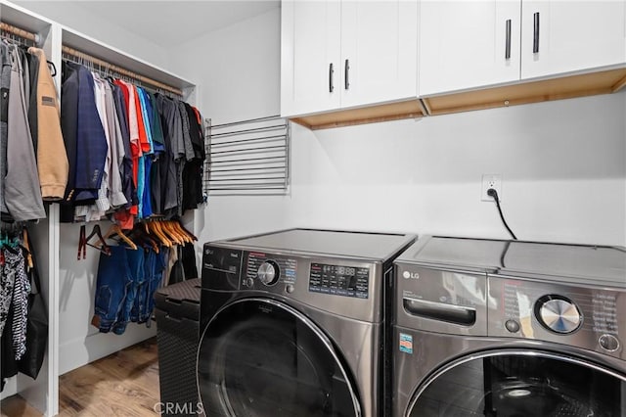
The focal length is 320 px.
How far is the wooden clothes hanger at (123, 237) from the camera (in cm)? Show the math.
Opposite edges: (107, 235), (137, 246)
Physical size ~ 20.1 cm
Size in pixels = sqrt((137 - 107)**2 + (246 - 235)**2) = 32 px
Distance from the camera = focal length * physical size / size in pixels = 320 * 20.1 / 32 = 201.0 cm
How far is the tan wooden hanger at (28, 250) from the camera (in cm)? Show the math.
Opposite edges: (23, 228), (31, 269)
Physical size ~ 20.3 cm
Size in pixels = sqrt((31 - 23)**2 + (269 - 228)**2) = 42 px
Distance from the camera = focal length * physical size / size in pixels = 320 * 20.3 / 42 = 154.7 cm
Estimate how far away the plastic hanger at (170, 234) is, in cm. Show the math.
Opposite edges: (160, 221), (179, 244)
Physical size ~ 20.8 cm
Size in pixels = sqrt((179 - 160)**2 + (244 - 221)**2) = 30 px
Distance from the camera = focal length * physical size / size in pixels = 320 * 20.8 / 30 = 221.9 cm
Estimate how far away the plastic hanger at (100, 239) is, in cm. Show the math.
Opposite edges: (94, 224), (108, 255)
Physical size ~ 20.7 cm
Size in pixels = sqrt((108 - 94)**2 + (255 - 224)**2) = 34 px
Distance from the camera = focal length * physical size / size in pixels = 320 * 20.7 / 34 = 194.8 cm
